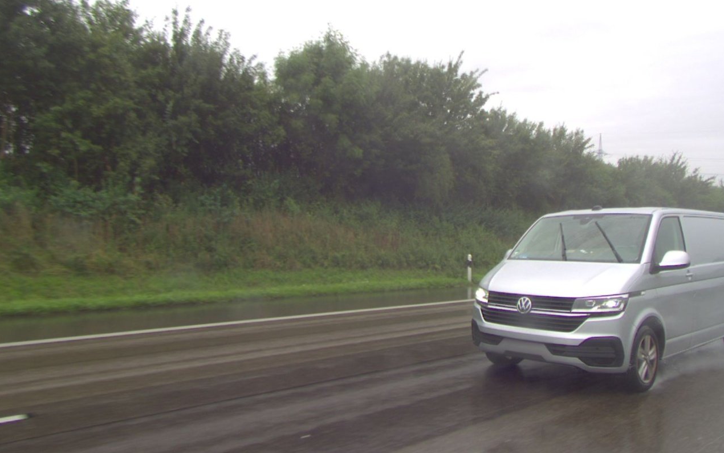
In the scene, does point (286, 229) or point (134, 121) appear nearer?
point (134, 121)

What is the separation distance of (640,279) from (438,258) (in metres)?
18.8

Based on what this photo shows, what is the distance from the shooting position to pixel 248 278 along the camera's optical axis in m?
17.8

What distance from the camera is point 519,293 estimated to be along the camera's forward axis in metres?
6.50

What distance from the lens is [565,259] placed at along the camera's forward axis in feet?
21.5

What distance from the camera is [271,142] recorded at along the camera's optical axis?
75.3 feet

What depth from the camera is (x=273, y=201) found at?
74.8 feet

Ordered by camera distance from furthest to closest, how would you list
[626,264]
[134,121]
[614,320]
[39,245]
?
[134,121] > [39,245] > [626,264] > [614,320]

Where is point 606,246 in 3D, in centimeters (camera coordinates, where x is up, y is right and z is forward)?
(-22, 275, 640)

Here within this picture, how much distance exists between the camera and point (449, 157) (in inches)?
1157

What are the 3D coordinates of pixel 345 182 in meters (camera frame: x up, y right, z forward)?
(2.08, -0.81, 28.27)

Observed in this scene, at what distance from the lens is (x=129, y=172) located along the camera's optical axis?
63.9ft

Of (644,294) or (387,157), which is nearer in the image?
(644,294)

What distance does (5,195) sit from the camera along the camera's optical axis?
50.3 feet

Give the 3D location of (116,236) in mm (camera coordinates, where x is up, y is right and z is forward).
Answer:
(-283, -7393, 16948)

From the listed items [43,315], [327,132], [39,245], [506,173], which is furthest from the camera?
[506,173]

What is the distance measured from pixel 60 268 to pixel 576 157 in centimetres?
3123

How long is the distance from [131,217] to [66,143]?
9.05ft

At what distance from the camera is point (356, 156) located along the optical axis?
24.6m

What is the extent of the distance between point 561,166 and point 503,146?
378cm

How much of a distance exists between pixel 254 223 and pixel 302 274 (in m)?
2.51

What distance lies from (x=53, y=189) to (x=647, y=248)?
1731 cm
